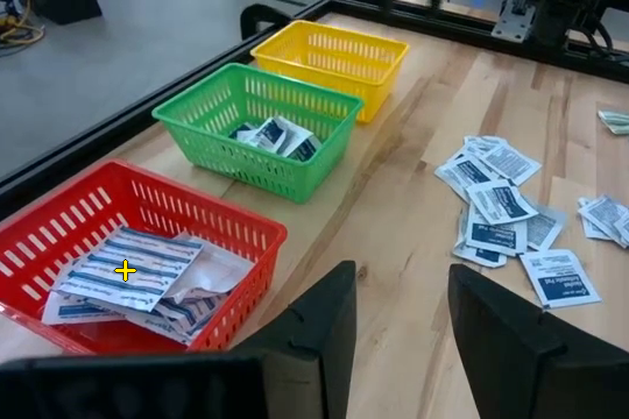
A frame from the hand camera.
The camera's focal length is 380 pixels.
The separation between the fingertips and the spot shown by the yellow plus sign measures 21 centimeters.
